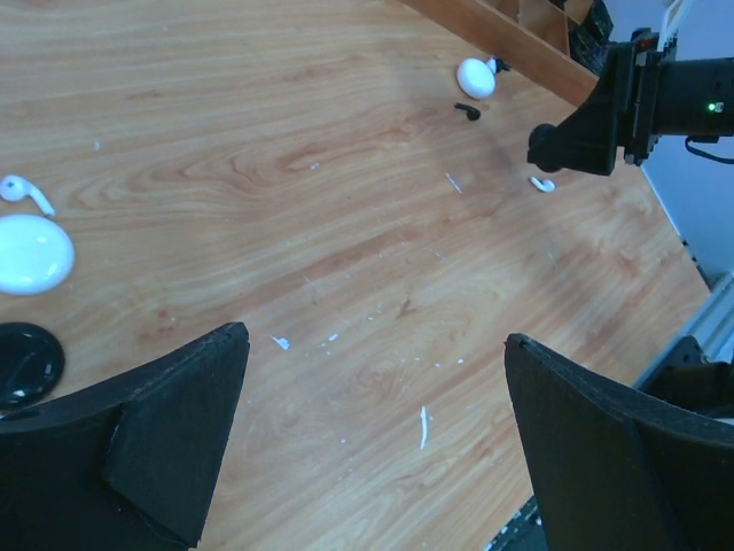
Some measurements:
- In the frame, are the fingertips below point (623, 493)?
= no
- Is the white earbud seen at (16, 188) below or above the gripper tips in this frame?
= above
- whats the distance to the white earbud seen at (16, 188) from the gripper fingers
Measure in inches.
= 10.5
